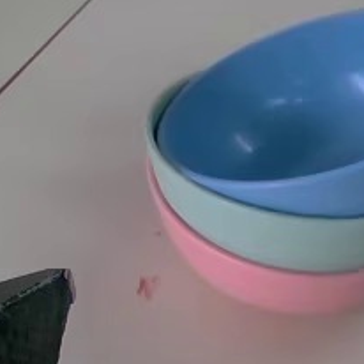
Looking at the salmon-pink bowl at pixel <281, 279> and the sky-blue bowl at pixel <326, 108>, the camera sits closer to the salmon-pink bowl.
Of the surface at <119, 278> and the mint-green bowl at pixel <299, 236>, the lower depth value goes to the mint-green bowl at pixel <299, 236>.
Between the sky-blue bowl at pixel <326, 108> and the salmon-pink bowl at pixel <281, 279>, the distance is 11.1 centimeters.
